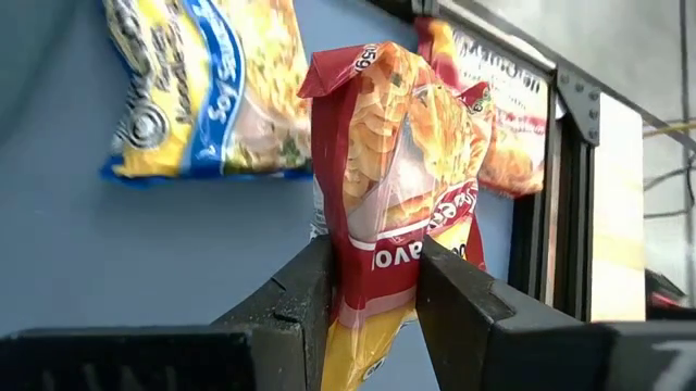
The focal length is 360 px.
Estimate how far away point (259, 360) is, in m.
0.039
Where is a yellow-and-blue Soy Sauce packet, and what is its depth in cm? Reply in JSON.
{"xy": [213, 124], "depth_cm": 18.2}
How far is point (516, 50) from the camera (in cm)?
29.8
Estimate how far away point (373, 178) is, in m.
0.085
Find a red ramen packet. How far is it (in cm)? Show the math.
Position in the image: (399, 142)
Opposite edges: (390, 42), (412, 317)
Size in pixels = sqrt((412 - 390)^2 + (317 - 42)^2) = 276 px
Real size ≈ 7.2 cm
Distance = focal length * real size / size in pixels = 360 * 7.2 / 276 = 9.4 cm
